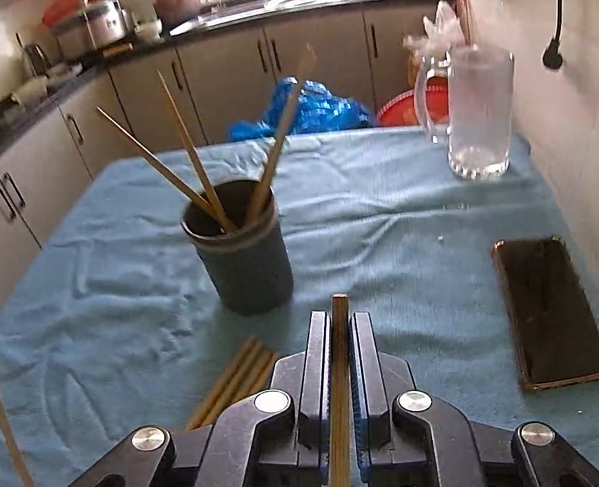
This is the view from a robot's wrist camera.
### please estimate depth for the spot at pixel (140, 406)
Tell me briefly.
It's roughly 0.312 meters from the lens.

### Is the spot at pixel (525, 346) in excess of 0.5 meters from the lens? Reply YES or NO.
NO

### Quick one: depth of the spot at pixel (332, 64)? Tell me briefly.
1.364 meters, roughly.

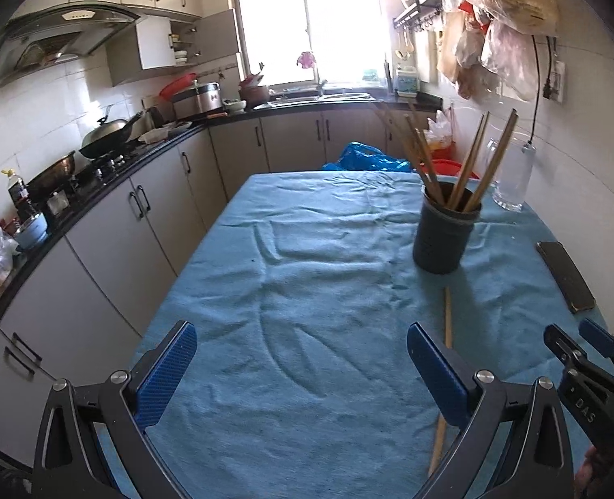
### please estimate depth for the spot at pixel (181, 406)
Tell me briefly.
It's roughly 0.193 meters from the lens.

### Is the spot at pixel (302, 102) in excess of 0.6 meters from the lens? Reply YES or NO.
YES

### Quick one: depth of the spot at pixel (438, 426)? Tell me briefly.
0.160 meters, roughly.

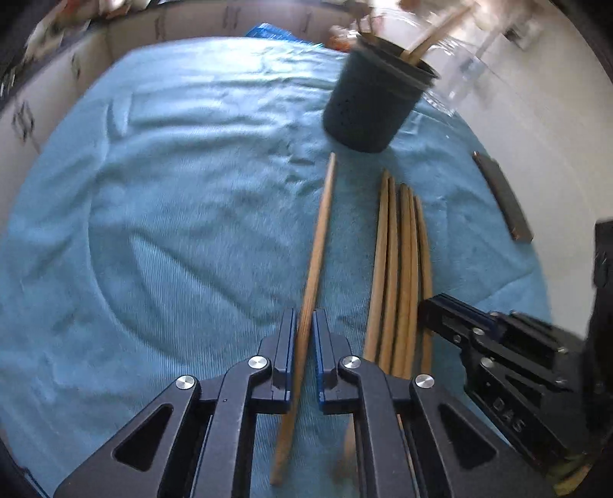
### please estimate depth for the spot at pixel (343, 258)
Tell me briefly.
It's roughly 0.154 meters from the lens.

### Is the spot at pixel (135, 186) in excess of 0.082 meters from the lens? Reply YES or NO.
YES

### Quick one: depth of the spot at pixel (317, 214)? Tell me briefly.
0.163 meters, roughly.

